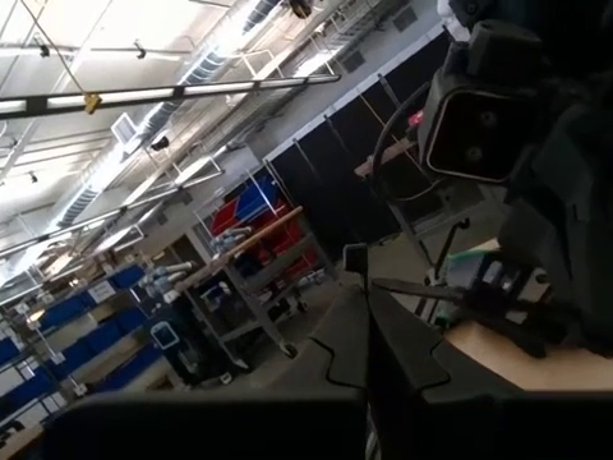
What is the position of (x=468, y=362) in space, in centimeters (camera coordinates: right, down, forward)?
(2.6, 2.1, 6.5)

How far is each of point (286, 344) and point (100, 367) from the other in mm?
2243

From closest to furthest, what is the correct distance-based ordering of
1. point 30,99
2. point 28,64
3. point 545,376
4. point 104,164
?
point 545,376 → point 30,99 → point 28,64 → point 104,164

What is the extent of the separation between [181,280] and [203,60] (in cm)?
197.0

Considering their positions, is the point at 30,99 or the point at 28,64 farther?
the point at 28,64

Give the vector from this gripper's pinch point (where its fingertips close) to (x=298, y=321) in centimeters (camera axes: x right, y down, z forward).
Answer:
(-8.8, 84.9, 383.4)

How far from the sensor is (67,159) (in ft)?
14.90

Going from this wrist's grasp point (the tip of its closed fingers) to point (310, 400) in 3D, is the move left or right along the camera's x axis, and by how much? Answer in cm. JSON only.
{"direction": "left", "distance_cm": 1.7}

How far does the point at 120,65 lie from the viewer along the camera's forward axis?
11.936ft

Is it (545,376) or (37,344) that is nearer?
(545,376)

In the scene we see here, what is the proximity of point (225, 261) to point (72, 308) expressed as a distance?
217.9cm

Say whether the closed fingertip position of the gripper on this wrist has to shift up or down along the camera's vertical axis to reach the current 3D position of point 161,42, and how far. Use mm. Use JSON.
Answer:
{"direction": "up", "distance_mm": 1674}

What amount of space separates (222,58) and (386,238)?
2.43 m

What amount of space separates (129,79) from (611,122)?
4319mm

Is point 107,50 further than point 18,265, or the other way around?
point 18,265

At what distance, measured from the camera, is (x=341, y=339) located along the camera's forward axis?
0.07 metres

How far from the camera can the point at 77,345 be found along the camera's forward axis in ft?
14.16

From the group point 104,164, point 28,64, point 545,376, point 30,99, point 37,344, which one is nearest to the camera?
point 545,376

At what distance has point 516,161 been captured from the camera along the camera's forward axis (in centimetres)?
17.0

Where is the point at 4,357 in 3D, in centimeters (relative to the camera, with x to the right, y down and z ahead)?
(-286.2, 121.0, 407.7)

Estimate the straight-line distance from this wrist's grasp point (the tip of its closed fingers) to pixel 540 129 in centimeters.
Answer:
11.1

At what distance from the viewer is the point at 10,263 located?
4.86 m

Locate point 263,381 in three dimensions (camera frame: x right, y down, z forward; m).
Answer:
(-0.314, 1.134, 3.107)

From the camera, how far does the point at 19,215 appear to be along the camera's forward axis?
4920 millimetres

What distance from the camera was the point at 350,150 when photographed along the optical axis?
14.793 ft

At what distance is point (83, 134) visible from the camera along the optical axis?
4.35 meters

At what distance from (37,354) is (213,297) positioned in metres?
2.02
